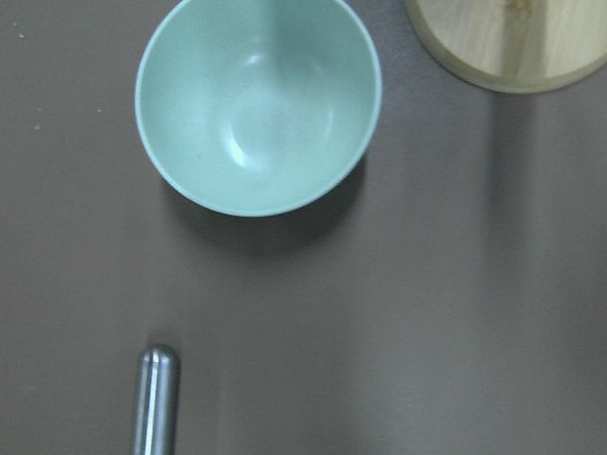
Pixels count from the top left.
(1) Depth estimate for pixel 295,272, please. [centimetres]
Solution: 29.6
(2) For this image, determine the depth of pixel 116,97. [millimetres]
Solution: 314
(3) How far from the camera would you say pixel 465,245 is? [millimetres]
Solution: 286
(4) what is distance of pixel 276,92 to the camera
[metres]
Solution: 0.298
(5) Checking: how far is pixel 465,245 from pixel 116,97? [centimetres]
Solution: 25.2
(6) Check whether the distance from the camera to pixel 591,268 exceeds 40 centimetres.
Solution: No.
